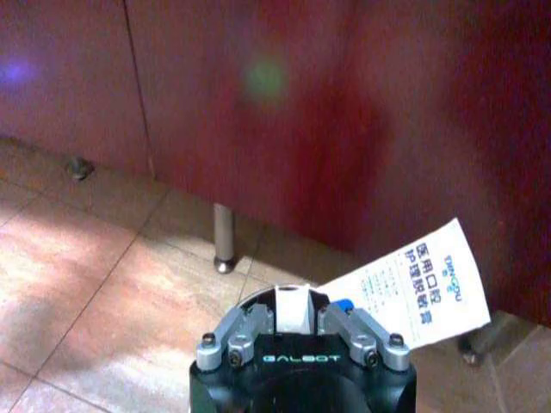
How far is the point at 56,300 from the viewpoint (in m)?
0.601

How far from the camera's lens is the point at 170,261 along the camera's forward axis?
0.693 m

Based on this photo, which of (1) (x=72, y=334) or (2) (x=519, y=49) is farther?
(1) (x=72, y=334)

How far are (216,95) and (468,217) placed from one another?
411mm

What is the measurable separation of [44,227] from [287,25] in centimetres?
74.4

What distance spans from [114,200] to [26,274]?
0.235 meters

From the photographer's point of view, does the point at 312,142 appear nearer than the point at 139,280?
Yes

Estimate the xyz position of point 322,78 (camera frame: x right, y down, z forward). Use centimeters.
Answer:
(6.1, -13.7, 38.3)

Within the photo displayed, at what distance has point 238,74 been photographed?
41.2cm

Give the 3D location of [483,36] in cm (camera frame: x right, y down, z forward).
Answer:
(23.3, -14.9, 31.5)

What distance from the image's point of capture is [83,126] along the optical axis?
542mm

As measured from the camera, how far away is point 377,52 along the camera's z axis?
1.146 feet

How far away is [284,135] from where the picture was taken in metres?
0.439

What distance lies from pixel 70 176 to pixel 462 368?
1119mm

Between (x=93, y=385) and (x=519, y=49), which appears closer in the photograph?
(x=519, y=49)

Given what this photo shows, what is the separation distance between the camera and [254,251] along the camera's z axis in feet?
2.439

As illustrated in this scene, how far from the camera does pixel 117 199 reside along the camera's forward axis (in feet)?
2.620

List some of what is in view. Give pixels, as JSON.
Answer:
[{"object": "white sachet", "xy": [405, 290]}]
